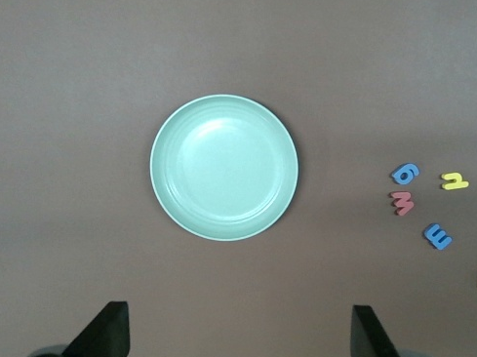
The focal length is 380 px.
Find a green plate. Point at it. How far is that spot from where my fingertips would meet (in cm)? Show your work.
Where the fingertips would meet: at (240, 323), depth ≈ 16.4 cm
Green plate: at (223, 154), depth ≈ 52.6 cm
Forward = object depth − fingertip depth = 52.6 − 16.4 = 36.2 cm
Right of the fingertips ≈ -4.6 cm
Down from the fingertips ≈ -9.9 cm
Distance = √(forward² + right² + down²) = √(36.2² + (-4.6)² + (-9.9)²) = 37.8 cm
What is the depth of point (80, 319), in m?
0.578
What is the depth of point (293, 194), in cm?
54.0
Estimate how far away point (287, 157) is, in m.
0.513
